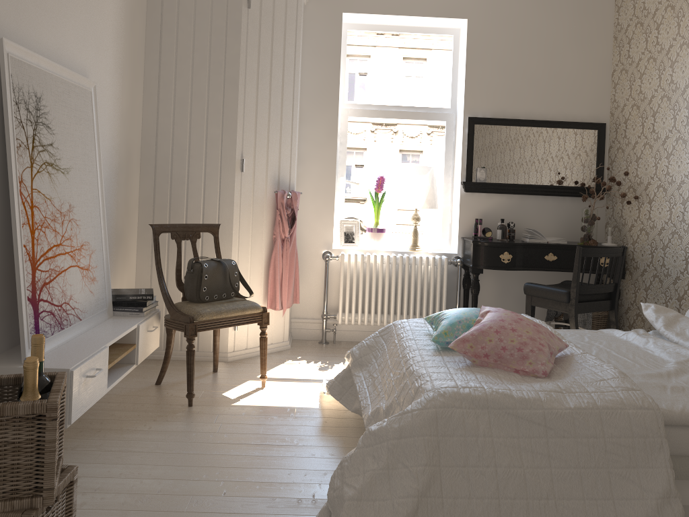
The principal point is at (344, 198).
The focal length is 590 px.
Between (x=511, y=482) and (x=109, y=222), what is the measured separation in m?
2.50

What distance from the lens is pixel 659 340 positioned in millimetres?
2585

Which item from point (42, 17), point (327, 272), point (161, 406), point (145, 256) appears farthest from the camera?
point (327, 272)

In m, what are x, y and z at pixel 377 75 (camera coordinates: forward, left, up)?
(4.78, -0.27, 0.99)

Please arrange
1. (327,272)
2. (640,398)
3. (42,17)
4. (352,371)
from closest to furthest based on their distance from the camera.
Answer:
(640,398) → (42,17) → (352,371) → (327,272)

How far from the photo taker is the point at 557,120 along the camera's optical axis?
14.9 ft

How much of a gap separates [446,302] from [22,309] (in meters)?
3.10

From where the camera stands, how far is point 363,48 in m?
4.77

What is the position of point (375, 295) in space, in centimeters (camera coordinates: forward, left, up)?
(450, -24, -73)

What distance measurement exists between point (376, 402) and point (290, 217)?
198 centimetres

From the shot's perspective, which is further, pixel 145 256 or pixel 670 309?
pixel 145 256

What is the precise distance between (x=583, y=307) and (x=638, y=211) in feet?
3.10

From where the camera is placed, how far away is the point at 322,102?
4.48 m

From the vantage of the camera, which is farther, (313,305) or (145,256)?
(313,305)

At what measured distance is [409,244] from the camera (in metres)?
4.75

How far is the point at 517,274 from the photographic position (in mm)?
4529

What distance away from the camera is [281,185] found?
4.11 meters

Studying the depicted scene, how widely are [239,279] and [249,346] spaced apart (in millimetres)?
705

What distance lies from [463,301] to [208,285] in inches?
81.7

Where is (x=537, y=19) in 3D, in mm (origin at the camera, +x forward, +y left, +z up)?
(4522, -1468, 1361)

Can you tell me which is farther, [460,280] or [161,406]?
[460,280]

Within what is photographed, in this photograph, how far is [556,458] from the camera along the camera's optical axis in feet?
5.66

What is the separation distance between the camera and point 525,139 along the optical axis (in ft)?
14.8
